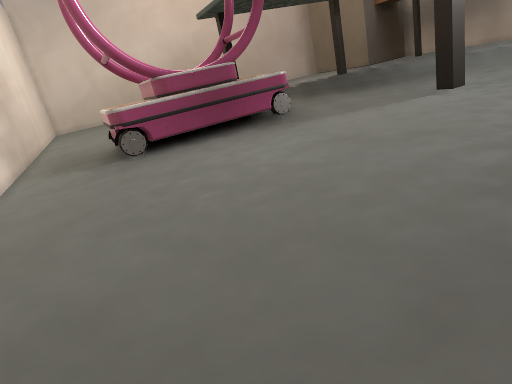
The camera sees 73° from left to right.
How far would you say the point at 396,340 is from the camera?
0.263 meters

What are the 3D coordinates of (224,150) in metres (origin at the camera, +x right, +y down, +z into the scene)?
(-0.100, -0.131, 1.087)

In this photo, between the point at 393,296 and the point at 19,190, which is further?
the point at 19,190

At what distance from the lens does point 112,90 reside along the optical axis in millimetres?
3911

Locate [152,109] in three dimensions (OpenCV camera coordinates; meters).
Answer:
(-0.394, -0.314, 1.306)

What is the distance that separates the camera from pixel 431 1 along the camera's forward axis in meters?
3.751

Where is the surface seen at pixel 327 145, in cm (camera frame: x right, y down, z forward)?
(18.2, -11.8, 87.4)

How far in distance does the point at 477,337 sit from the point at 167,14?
4.496 metres

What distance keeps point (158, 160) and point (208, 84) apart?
452 millimetres

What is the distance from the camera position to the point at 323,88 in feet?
7.983

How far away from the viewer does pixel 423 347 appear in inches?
9.91

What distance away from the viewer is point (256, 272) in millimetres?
391

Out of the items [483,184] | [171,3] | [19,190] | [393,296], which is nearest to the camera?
[393,296]

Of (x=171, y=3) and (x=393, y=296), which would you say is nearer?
(x=393, y=296)

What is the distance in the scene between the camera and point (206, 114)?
55.26 inches

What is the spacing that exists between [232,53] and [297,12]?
3.832 meters

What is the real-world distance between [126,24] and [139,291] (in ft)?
13.699

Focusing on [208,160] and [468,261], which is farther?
[208,160]

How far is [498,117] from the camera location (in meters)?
0.789

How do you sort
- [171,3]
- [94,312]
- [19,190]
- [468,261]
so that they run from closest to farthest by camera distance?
[468,261] < [94,312] < [19,190] < [171,3]

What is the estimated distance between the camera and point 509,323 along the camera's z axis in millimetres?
256

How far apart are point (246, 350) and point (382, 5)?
450.5 centimetres

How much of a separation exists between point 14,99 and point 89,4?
7.088ft
